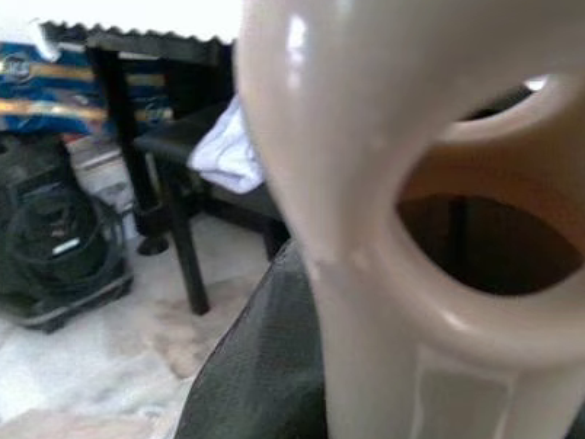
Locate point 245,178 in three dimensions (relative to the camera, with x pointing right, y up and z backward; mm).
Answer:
(-69, 63, -905)

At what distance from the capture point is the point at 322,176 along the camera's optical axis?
6.7 cm

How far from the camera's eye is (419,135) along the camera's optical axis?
0.063m

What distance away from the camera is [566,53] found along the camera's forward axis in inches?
2.26

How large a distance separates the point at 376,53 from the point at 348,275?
0.024 m

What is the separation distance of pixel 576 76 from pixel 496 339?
3.1cm

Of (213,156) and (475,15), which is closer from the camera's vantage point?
(475,15)

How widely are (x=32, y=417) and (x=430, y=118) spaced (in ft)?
4.100

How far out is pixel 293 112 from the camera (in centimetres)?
7.0

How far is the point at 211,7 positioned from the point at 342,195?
92.8cm

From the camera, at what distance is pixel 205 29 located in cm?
94.7

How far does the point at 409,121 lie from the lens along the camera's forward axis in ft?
0.206

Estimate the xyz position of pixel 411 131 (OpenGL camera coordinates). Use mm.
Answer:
(13, 10, -63)

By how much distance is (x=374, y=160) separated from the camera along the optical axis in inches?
2.54

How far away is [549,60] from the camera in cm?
5.8

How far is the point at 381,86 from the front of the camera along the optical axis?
0.063 metres

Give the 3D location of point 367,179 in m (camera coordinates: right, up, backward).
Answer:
(0.008, 0.004, -0.065)

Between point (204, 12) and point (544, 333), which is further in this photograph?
point (204, 12)

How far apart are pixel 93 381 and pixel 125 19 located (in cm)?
68.8

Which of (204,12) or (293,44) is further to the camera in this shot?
(204,12)
